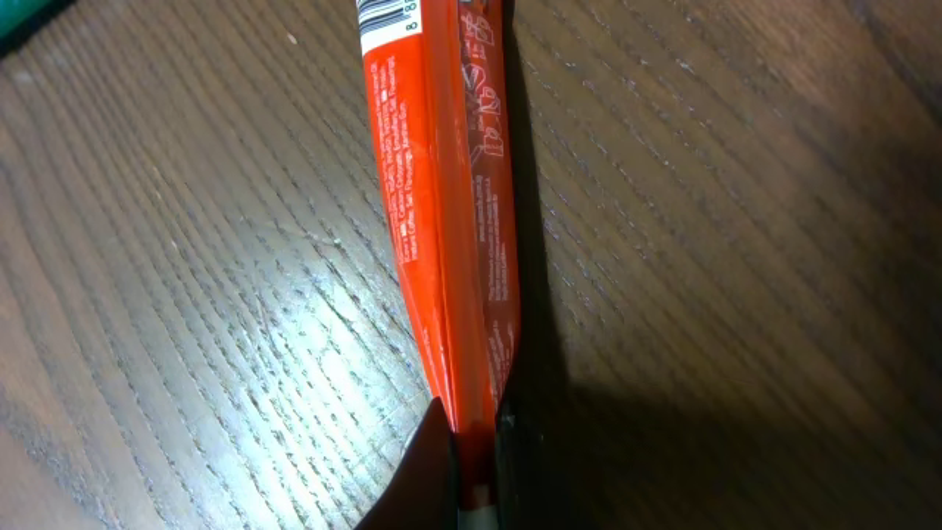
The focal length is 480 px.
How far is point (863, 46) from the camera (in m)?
0.088
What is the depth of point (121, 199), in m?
0.123
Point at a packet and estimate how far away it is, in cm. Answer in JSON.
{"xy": [430, 39], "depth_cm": 8.8}
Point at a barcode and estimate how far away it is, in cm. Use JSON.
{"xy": [390, 27], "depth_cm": 9.1}
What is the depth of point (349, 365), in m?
0.108
